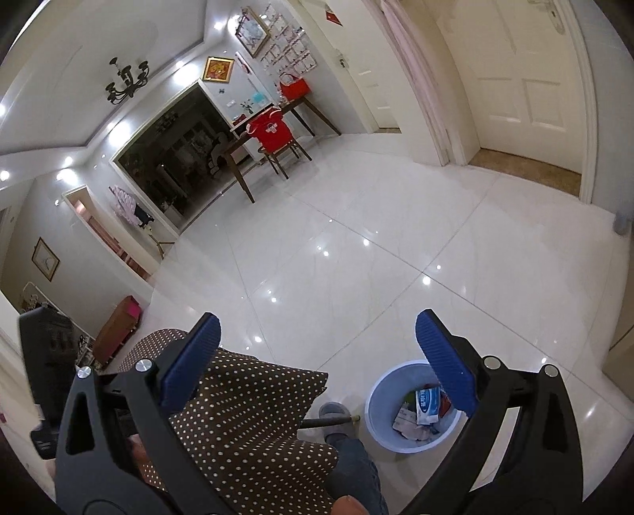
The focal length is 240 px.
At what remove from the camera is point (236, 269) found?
1.920 metres

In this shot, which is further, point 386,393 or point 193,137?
point 193,137

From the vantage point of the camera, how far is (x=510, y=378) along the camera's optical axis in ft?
0.180

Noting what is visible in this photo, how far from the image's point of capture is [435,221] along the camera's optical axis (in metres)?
1.177

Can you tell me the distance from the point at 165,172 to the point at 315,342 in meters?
4.833

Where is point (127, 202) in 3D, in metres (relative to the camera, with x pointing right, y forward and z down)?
(-3.273, 3.236, -0.754)

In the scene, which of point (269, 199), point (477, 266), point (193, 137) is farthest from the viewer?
point (193, 137)

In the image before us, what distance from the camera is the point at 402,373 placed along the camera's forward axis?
0.585m

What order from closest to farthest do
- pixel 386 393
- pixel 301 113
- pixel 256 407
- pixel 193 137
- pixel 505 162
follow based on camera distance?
1. pixel 256 407
2. pixel 386 393
3. pixel 505 162
4. pixel 301 113
5. pixel 193 137

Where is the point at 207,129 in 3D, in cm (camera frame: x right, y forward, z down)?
(-224.1, 421.7, -236.6)

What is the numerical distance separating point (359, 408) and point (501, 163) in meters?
1.548

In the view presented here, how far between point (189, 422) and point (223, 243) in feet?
7.960

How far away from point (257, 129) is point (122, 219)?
3.058m

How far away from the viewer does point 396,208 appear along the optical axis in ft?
4.644

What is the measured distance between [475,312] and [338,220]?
42.53 inches

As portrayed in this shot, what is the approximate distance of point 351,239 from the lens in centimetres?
143.6

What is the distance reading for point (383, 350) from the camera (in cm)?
87.1

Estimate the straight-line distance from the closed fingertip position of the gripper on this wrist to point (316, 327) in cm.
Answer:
105.0

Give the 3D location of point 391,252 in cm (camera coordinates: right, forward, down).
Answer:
(37.1, 120.6, 3.0)

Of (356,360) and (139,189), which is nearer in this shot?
(356,360)

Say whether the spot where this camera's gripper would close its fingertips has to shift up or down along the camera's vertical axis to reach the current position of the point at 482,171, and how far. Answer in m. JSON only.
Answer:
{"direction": "up", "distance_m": 0.498}

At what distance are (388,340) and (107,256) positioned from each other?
11.440ft

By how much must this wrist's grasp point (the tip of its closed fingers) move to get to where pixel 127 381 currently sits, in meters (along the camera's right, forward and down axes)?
(-0.064, -0.076, 0.008)

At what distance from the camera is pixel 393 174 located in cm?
169.0

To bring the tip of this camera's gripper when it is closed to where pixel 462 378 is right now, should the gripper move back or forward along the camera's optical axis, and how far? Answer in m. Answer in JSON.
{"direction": "back", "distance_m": 0.060}

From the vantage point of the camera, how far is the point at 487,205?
104.0 centimetres

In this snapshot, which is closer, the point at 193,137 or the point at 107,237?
the point at 107,237
